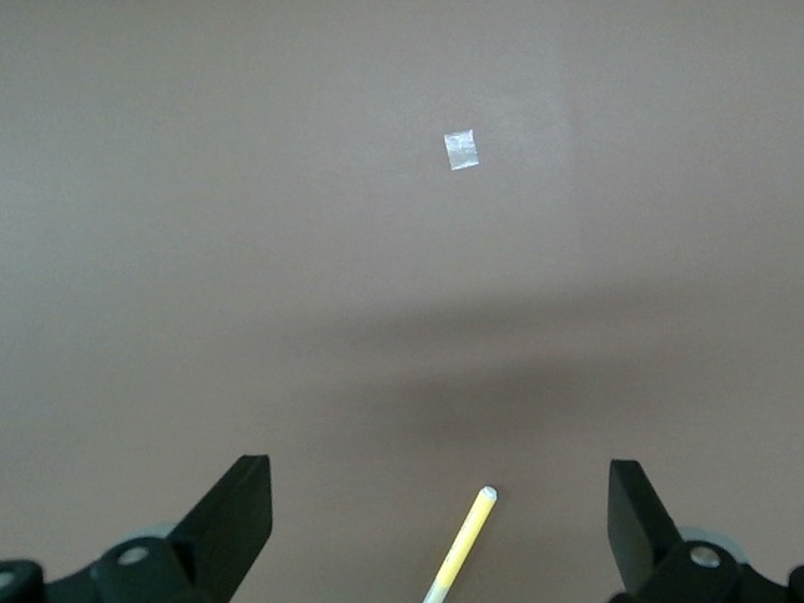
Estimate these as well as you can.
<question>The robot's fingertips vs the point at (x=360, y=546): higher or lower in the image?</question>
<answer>In the image, the robot's fingertips appear higher than the point at (x=360, y=546).</answer>
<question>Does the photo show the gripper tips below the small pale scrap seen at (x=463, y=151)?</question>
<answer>Yes.</answer>
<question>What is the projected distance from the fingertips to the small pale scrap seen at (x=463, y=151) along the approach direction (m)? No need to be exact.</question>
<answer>Something like 0.33 m.</answer>
